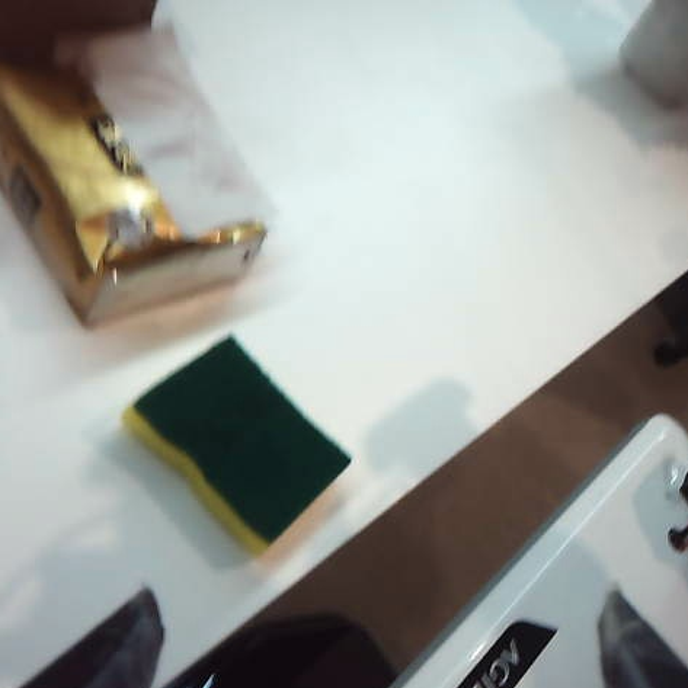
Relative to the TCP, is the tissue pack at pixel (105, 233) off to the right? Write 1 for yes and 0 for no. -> 0
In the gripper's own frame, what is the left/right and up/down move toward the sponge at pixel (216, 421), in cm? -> 11.2 cm left / 12.1 cm down
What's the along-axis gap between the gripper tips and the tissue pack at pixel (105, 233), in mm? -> 250 mm
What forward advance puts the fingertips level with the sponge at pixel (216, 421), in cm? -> 22.0 cm
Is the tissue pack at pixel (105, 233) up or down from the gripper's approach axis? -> down
